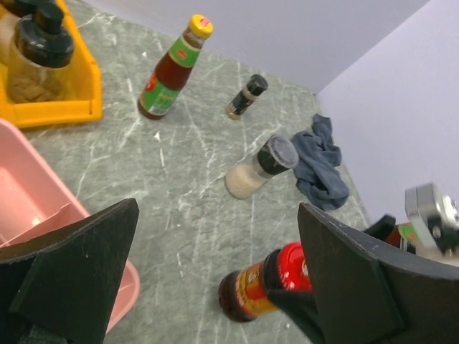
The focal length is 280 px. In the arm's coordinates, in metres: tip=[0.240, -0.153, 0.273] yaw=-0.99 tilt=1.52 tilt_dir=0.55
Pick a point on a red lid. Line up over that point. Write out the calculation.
Red lid: pixel (294, 275)
Spot straight below the gripper: (94, 296)
Gap right in the picture ~ 0.150 m
Gap up in the picture ~ 0.012 m
Picture right, in the arm's axes = (cos(yaw), sin(yaw)) = (cos(-0.99), sin(-0.99)) = (0.549, -0.836)
Picture up, in the arm's axes = (-sin(yaw), cos(yaw)) = (0.836, 0.549)
Move = gap right * picture right + gap up * picture up = 0.150 * (0.549, -0.836) + 0.012 * (0.836, 0.549) = (0.092, -0.119) m
Target = tip + move = (0.240, -0.153) + (0.092, -0.119) = (0.332, -0.272) m
Length of the move = sqrt(0.092**2 + (-0.119)**2) = 0.150 m
Already lined up (within 0.02 m)? 0.150 >= 0.02, so no
